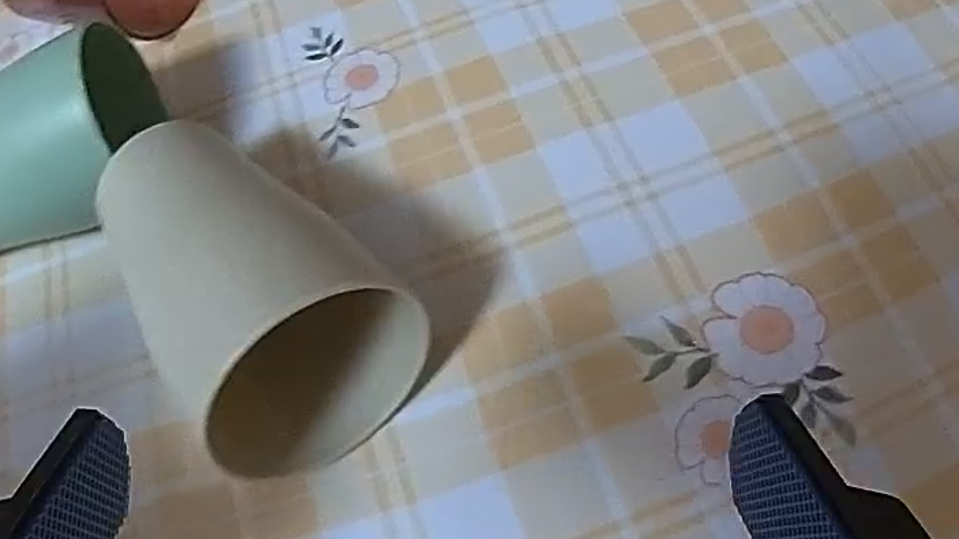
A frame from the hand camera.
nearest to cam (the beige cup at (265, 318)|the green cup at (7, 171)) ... the beige cup
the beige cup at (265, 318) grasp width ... 6.2 cm
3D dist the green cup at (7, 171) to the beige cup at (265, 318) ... 13.5 cm
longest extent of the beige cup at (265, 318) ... 11.8 cm
